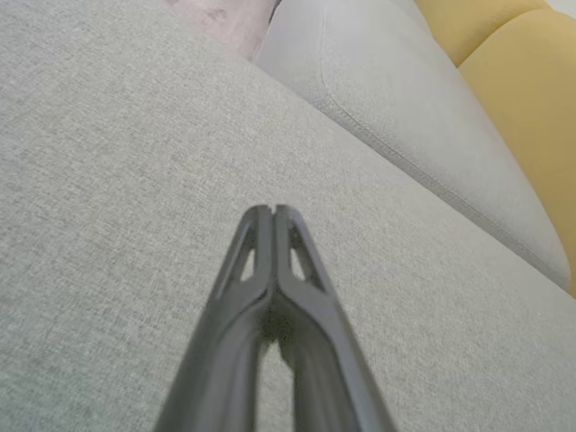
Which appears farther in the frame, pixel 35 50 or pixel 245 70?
pixel 245 70

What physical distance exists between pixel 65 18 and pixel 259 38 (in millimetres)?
1410

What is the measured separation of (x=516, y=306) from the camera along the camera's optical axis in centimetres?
38.1

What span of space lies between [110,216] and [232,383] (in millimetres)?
143

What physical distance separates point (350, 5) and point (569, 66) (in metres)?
0.591

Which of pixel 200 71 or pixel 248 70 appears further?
pixel 248 70

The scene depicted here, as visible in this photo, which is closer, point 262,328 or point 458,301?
point 262,328

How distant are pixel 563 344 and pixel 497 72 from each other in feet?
4.000

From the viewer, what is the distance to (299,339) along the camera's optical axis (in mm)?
75

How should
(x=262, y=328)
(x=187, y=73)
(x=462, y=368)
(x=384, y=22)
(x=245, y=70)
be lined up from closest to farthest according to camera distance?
(x=262, y=328) < (x=462, y=368) < (x=187, y=73) < (x=245, y=70) < (x=384, y=22)

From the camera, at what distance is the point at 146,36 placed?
12.29 inches

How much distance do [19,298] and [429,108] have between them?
2.291 ft

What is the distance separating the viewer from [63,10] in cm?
27.0

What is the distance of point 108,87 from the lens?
0.798 feet

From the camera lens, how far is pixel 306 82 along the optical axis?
655 millimetres

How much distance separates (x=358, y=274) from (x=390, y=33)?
33.00 inches

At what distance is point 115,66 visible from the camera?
0.261 meters

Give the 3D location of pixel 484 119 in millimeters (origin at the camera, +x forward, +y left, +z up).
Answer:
(1054, -439, 217)

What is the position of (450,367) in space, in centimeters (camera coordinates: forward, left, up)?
(26.8, -9.0, -8.4)

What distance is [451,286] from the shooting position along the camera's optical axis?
331 millimetres

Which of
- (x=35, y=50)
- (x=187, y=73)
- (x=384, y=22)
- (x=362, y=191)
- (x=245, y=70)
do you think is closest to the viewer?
(x=35, y=50)

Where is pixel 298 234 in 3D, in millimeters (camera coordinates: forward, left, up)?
(97, -2, -4)

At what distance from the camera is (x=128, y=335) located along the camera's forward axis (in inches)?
6.50
